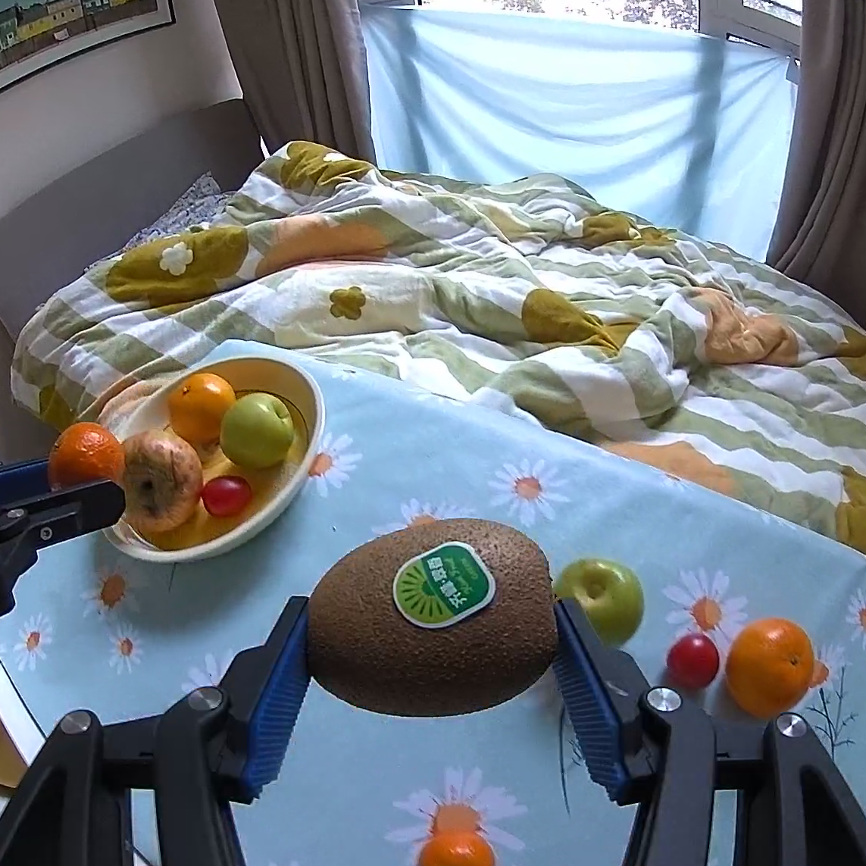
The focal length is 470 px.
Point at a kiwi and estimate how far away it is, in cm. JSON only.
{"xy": [429, 617], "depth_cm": 9.5}
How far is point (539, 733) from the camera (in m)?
0.221
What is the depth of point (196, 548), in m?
0.263
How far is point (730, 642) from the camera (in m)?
0.234
